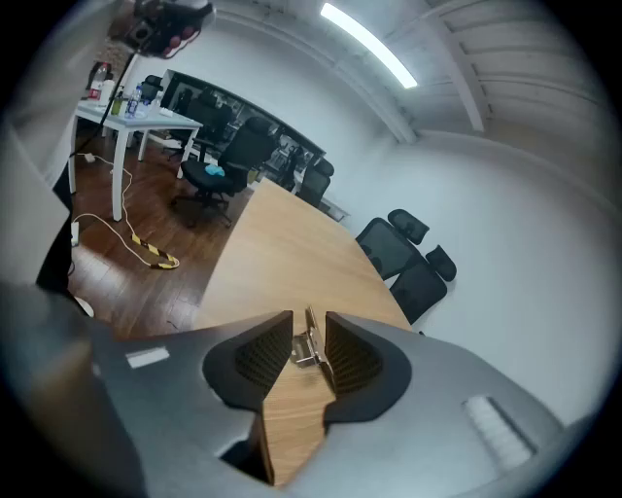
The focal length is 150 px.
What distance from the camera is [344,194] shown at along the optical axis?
225.3 centimetres

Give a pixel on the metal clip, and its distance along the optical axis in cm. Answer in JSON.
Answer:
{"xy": [306, 351], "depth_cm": 18.9}

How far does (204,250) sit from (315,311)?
3.248ft

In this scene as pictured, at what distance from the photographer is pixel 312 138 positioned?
1.910m

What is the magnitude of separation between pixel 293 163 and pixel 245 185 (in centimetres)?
78.8

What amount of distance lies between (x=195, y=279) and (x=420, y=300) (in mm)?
1460

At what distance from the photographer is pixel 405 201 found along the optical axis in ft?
4.390

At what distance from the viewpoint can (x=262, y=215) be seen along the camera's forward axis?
417 millimetres

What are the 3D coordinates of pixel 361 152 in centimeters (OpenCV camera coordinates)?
(78.3, -151.7, 201.1)

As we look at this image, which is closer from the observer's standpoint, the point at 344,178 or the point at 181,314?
the point at 181,314

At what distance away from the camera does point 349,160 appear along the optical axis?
6.812 feet

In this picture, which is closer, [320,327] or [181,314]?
[320,327]

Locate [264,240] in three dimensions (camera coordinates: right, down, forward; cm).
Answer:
(-11.0, -1.7, 33.6)

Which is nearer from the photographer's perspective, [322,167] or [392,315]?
[392,315]

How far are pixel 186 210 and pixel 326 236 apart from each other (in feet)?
4.028

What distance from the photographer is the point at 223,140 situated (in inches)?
83.39

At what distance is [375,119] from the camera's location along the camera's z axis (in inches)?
68.70

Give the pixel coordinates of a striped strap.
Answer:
(153, 250)

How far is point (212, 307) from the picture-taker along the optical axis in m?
0.155
